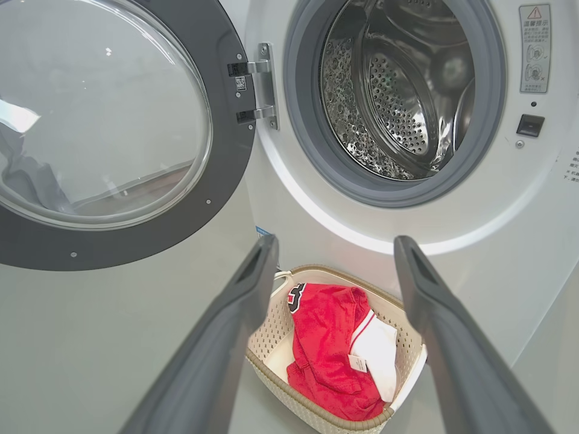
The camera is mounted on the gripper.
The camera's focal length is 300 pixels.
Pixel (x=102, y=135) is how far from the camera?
37.4 cm
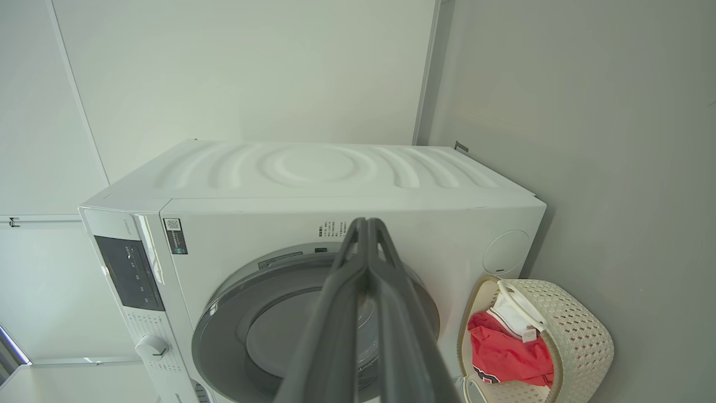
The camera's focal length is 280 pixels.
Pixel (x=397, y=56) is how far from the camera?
86.8 cm
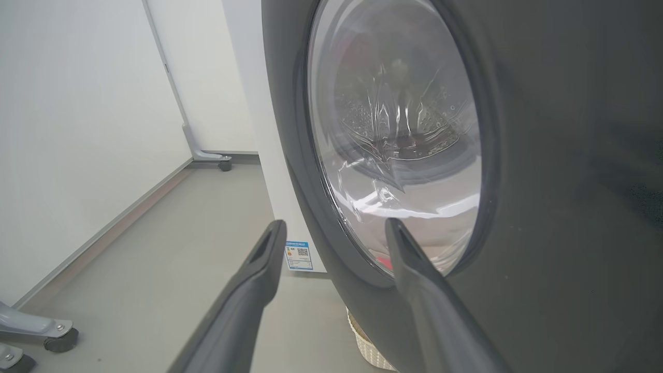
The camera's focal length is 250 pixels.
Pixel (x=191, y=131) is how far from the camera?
108.7 cm
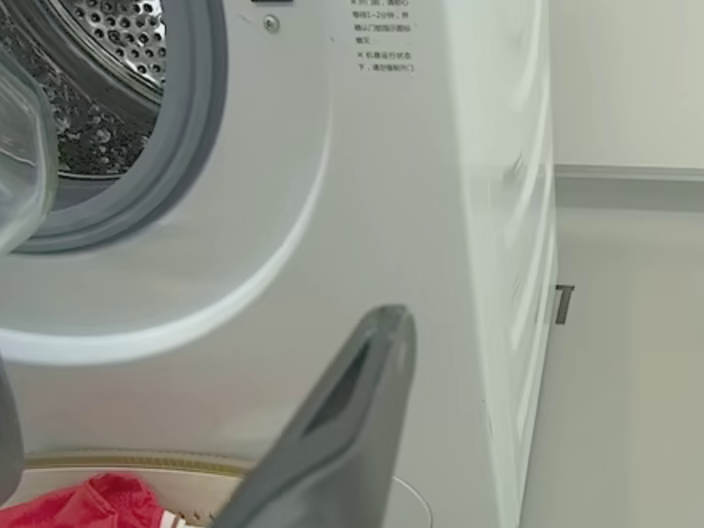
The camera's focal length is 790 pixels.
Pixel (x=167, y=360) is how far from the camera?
53.0 cm
